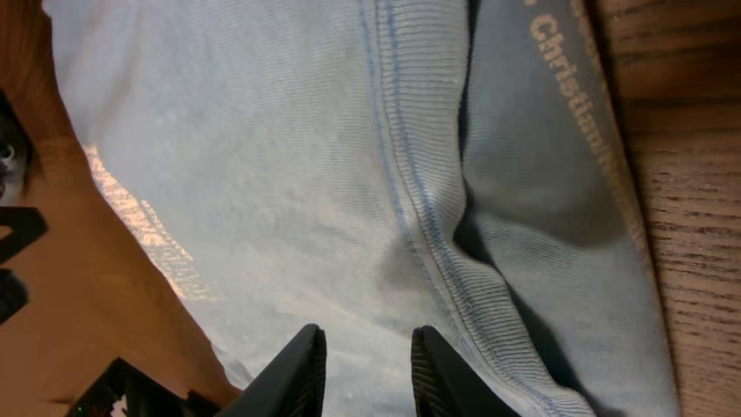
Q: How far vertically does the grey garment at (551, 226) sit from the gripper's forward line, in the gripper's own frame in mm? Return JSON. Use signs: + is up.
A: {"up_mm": 24}
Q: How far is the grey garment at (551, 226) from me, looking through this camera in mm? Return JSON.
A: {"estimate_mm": 101}
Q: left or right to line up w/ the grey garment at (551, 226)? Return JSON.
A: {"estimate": "right"}
